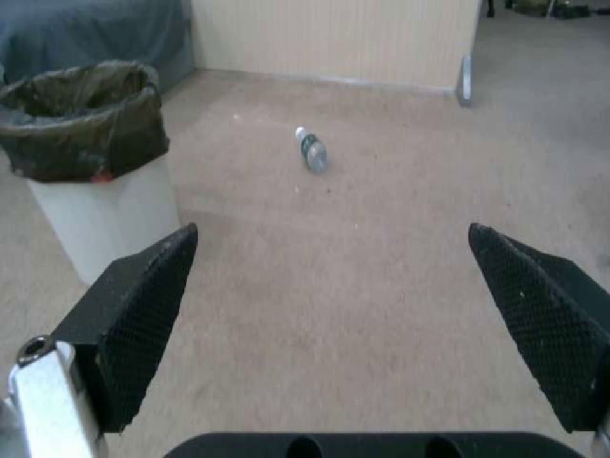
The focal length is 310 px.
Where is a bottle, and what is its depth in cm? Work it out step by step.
Position in the image: (312, 148)
Opposite edges: (301, 153), (322, 144)
Size in pixels = sqrt((322 - 301)^2 + (153 - 144)^2) = 23 px
Physical size ≈ 6.4 cm
Distance from the camera = focal length * physical size / size in pixels = 310 * 6.4 / 23 = 86.3 cm
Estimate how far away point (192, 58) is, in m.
1.550
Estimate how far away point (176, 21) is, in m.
1.354
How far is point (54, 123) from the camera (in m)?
0.425
